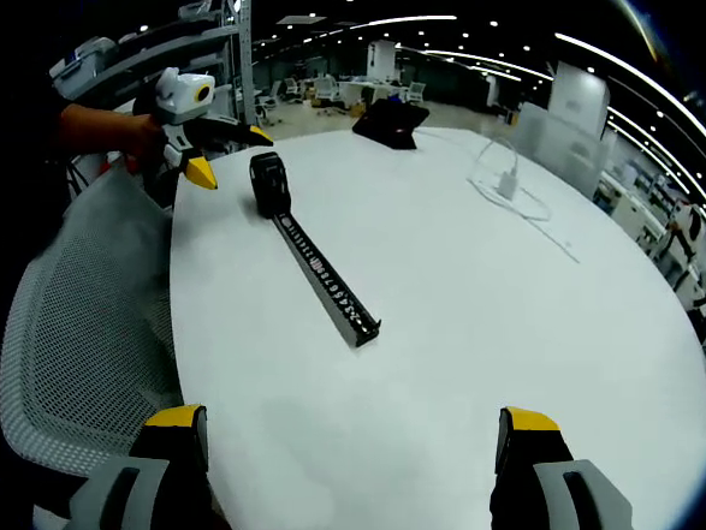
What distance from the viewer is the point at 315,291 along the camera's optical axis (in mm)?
256

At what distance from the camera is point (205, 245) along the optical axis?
0.311 meters

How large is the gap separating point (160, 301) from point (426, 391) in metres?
0.316

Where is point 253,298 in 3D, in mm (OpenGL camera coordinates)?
(-103, -34, -247)

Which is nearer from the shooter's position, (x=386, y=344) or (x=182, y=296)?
(x=386, y=344)

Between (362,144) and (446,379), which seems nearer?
(446,379)

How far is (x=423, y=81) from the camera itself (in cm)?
402.7

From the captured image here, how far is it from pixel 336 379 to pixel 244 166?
0.511 meters

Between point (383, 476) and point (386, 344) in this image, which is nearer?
point (383, 476)

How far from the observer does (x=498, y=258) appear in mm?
307

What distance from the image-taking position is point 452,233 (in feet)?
1.109

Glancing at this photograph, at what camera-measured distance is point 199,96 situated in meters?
0.232

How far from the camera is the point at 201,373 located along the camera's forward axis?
0.182 meters

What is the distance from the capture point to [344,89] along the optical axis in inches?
133.13

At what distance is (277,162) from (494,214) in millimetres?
362

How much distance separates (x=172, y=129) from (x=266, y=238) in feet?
0.674

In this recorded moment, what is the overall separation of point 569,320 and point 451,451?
234mm

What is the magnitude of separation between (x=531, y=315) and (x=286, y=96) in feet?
17.467

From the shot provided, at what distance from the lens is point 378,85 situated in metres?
3.329

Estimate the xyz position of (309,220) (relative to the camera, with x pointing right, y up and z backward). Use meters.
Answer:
(-0.060, 0.062, -0.347)

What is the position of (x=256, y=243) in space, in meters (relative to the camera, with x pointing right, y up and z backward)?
(-0.124, 0.029, -0.312)

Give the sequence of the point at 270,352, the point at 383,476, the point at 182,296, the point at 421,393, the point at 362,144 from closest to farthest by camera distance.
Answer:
the point at 383,476 → the point at 421,393 → the point at 270,352 → the point at 182,296 → the point at 362,144

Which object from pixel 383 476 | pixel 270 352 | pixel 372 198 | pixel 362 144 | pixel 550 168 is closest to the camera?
pixel 383 476
